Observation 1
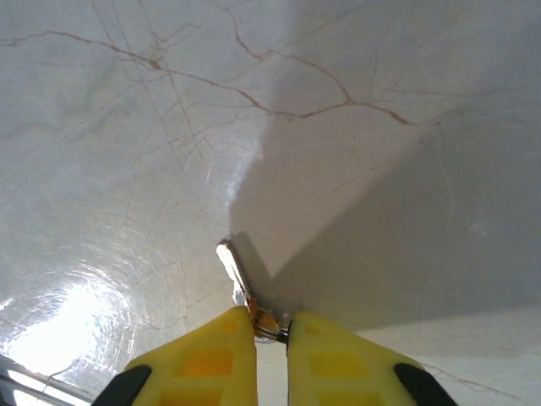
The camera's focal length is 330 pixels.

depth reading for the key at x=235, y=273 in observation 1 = 90 mm
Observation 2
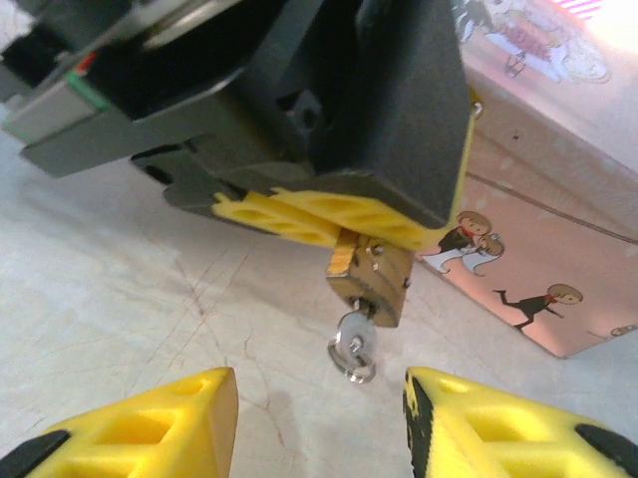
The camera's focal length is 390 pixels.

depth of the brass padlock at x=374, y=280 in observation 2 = 100 mm
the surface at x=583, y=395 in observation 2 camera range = 178 mm
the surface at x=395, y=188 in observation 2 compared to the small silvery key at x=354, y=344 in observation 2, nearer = the surface at x=395, y=188 in observation 2
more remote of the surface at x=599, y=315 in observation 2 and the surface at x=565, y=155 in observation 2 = the surface at x=599, y=315 in observation 2
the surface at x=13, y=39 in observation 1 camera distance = 74 mm
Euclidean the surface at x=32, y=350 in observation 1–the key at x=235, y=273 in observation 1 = 117 mm
